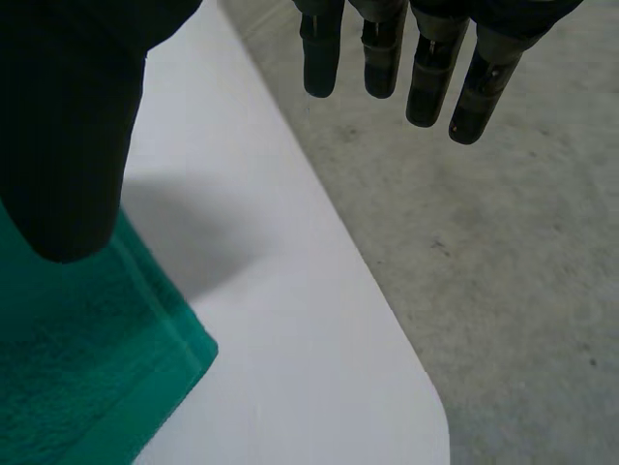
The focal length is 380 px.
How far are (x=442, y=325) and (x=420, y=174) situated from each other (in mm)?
226

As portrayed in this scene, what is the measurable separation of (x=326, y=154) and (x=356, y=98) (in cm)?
8.9

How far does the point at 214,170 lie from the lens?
13.64 inches

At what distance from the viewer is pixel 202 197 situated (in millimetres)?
322

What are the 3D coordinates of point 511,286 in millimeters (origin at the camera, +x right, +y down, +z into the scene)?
(281, 78, 519)

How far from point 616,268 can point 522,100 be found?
24.2 cm

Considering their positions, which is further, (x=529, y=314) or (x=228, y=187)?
(x=529, y=314)

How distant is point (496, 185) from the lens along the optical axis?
1.639 ft

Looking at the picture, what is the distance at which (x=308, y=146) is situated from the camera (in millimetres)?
571

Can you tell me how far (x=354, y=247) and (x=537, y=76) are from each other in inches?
12.43

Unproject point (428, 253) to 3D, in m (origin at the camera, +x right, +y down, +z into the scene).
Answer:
(0.177, 0.034, 0.548)

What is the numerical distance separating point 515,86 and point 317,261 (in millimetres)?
327

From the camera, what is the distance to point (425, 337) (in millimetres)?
576

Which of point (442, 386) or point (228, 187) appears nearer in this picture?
point (228, 187)

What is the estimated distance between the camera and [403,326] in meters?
0.584

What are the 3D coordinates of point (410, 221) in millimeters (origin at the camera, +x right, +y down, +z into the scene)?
(150, -11, 546)

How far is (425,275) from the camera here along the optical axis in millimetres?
556

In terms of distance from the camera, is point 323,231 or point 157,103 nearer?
point 157,103

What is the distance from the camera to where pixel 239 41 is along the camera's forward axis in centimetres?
55.4

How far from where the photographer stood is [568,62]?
44.7 cm

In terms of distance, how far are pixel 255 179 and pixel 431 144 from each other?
0.846ft
